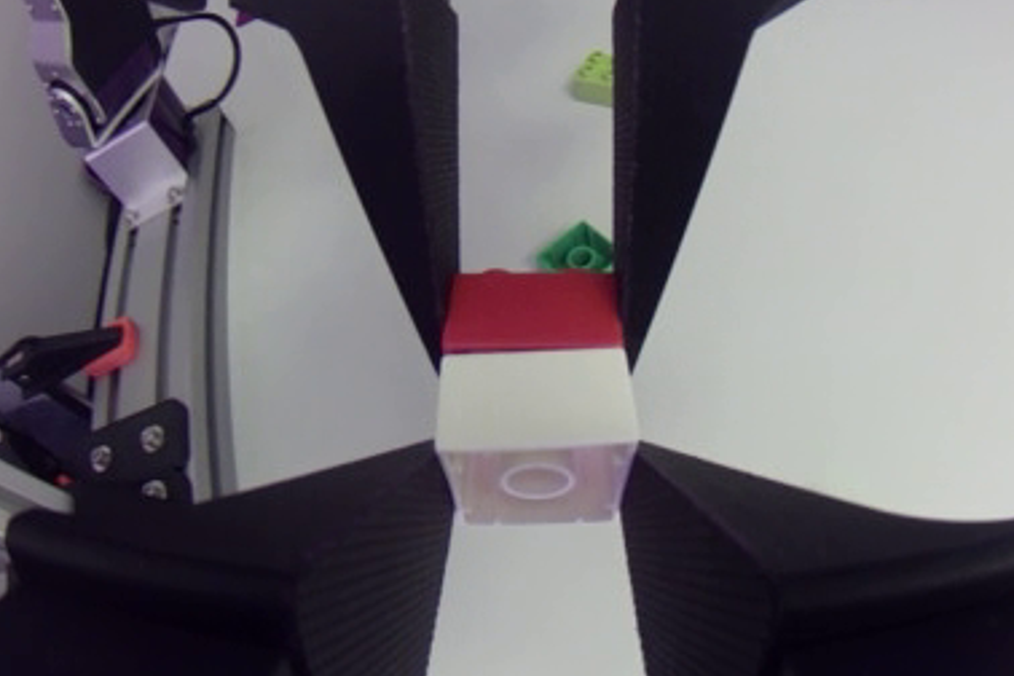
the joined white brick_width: 3.4 centimeters
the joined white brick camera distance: 10.2 centimeters
